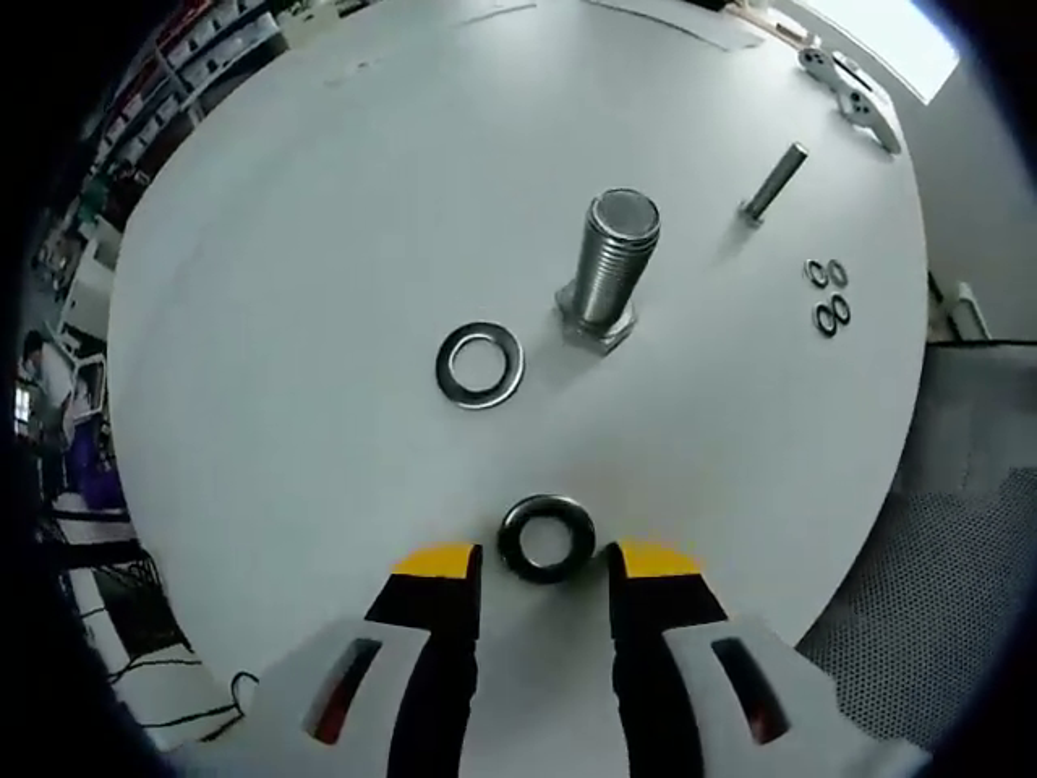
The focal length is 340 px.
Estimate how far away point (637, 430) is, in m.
0.132
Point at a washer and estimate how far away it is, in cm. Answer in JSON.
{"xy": [465, 397], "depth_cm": 13.4}
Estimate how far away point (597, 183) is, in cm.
15.4
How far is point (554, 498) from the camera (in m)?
0.127
